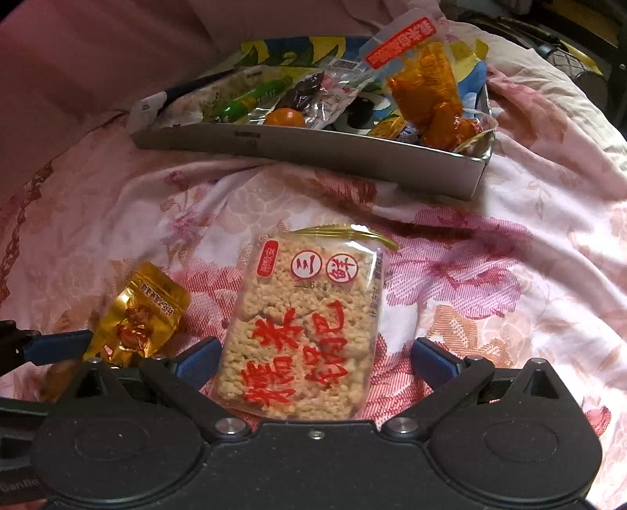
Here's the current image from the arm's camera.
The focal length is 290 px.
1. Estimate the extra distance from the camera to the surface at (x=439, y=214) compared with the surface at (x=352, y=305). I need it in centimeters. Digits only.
3.3
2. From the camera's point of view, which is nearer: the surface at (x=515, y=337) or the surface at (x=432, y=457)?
surface at (x=432, y=457)
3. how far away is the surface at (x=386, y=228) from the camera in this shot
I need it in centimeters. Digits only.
18.3
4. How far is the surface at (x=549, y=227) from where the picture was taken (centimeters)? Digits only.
17.0
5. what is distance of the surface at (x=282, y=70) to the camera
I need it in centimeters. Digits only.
31.9
